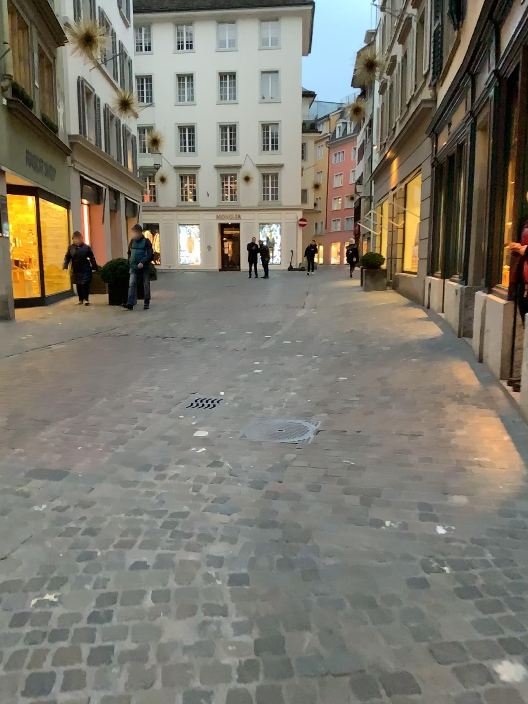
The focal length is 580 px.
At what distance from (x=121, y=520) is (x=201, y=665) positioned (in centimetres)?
107

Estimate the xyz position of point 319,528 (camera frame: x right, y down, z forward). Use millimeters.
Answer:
(249, 814, 2588)

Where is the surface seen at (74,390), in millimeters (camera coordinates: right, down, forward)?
(-1604, 393, 4965)

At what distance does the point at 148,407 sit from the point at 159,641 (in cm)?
274

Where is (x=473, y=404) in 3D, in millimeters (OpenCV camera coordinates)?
(1596, 456, 4434)

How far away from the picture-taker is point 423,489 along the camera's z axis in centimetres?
295

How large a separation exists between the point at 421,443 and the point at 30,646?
2488mm

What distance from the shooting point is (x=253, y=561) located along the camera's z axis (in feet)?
7.64

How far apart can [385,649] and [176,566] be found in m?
0.88

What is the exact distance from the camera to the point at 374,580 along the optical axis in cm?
217

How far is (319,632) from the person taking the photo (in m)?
1.90

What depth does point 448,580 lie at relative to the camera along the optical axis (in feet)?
7.05

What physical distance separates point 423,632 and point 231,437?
2.11 meters

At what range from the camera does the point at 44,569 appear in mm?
2316

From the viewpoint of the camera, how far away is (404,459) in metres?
3.37

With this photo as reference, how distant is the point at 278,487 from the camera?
304cm

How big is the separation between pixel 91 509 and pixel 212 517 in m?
0.61

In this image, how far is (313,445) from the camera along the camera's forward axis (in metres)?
3.64
